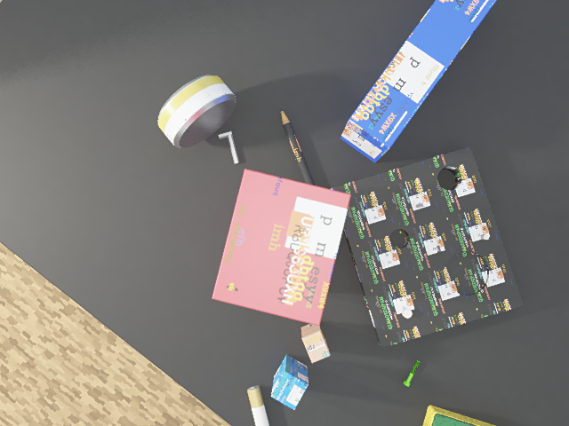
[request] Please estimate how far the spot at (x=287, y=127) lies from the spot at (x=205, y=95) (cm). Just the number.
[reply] 11
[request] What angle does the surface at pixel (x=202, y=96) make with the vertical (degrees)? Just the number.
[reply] 72
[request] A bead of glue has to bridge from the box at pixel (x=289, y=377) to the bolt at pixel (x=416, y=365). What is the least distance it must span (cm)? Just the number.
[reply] 11
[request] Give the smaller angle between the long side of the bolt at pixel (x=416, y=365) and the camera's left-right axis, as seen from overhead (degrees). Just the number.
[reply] 61
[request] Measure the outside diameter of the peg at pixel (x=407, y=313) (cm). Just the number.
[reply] 1
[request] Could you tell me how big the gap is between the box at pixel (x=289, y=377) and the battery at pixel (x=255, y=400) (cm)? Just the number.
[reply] 2
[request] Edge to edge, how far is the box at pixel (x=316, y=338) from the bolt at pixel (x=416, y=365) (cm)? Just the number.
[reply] 10
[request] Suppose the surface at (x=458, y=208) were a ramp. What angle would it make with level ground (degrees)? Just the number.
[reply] 0
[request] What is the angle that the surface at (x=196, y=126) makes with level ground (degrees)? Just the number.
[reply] 90
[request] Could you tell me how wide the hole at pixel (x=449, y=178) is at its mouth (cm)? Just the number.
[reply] 3
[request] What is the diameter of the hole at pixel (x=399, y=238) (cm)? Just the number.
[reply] 2
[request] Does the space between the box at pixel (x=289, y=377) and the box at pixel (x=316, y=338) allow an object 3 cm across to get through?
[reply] Nope.
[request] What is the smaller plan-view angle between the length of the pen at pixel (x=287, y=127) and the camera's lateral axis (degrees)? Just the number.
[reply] 69
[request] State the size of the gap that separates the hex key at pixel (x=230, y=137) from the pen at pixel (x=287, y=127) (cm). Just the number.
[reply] 6
